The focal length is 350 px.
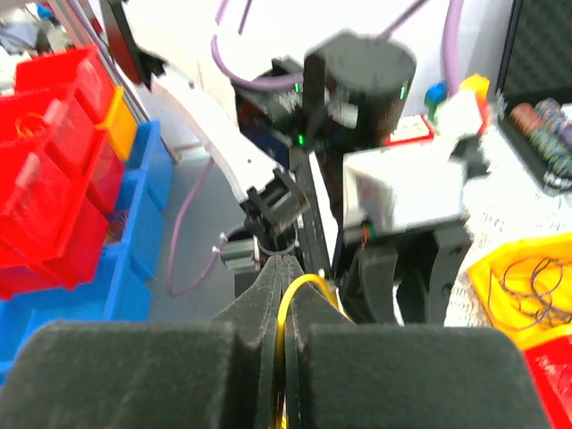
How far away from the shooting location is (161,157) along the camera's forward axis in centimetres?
69.4

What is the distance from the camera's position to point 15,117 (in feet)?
1.606

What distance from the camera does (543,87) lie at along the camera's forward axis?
665 millimetres

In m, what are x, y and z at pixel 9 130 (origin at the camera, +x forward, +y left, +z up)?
(0.494, 0.394, 0.126)

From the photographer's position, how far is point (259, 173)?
466mm

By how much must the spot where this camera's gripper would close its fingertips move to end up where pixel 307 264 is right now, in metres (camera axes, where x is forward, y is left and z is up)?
(0.411, -0.034, -0.055)

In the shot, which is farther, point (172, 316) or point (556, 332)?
point (172, 316)

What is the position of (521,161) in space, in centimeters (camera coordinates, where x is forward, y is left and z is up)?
(62.3, -42.1, 10.2)

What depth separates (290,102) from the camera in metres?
0.293

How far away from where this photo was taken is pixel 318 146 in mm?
274

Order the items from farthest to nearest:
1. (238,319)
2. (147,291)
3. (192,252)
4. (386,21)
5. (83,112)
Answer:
1. (386,21)
2. (192,252)
3. (147,291)
4. (83,112)
5. (238,319)

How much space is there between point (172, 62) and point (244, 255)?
30.0 cm

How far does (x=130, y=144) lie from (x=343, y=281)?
528 millimetres

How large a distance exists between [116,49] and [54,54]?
0.235 m

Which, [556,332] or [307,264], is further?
[307,264]

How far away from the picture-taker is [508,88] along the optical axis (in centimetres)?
66.0

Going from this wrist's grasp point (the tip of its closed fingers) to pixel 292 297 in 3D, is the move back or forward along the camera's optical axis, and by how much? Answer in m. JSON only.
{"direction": "back", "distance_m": 0.053}

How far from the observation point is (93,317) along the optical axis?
1.814ft

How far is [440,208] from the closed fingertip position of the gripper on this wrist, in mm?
79

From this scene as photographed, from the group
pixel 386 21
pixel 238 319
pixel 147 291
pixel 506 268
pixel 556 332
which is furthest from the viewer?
pixel 386 21

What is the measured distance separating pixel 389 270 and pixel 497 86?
2.096 feet

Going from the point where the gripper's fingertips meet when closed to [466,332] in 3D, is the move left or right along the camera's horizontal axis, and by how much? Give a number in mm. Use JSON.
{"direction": "right", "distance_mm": 18}

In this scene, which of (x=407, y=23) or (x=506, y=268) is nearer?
(x=506, y=268)

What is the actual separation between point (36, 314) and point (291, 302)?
65.2 cm

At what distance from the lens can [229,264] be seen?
0.571m

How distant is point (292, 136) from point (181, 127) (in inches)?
20.99

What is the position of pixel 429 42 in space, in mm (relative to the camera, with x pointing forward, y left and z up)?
(689, -283, 348)
